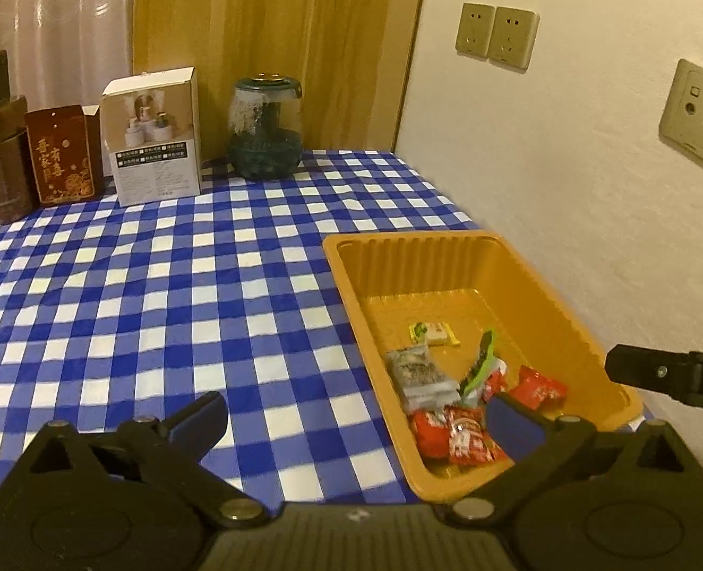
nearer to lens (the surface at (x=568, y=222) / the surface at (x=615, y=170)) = The surface at (x=615, y=170).
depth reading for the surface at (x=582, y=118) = 37.3 centimetres.
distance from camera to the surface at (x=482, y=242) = 43.6 centimetres.
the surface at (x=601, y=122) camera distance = 35.0 centimetres.
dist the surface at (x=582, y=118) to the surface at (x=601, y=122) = 2.8 centimetres.
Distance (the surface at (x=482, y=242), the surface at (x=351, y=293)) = 19.4 centimetres.
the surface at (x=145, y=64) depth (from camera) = 51.9 centimetres.
